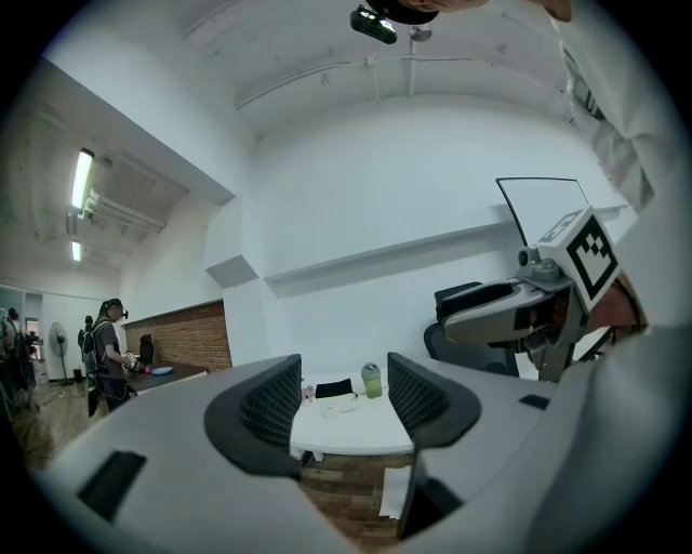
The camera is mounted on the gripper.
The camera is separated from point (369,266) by 110.9 centimeters.
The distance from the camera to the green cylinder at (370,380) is 62.4 centimeters.
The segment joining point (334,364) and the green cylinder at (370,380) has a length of 48.5 centimeters.
